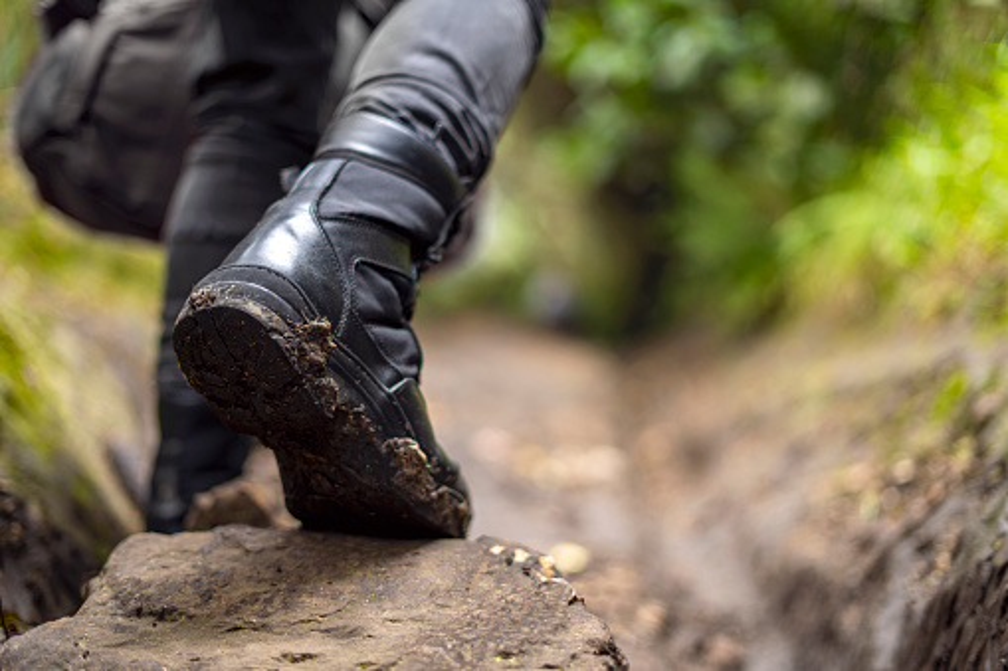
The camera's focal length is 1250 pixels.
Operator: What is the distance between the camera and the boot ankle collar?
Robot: 863 millimeters
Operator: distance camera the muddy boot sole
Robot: 790 millimeters
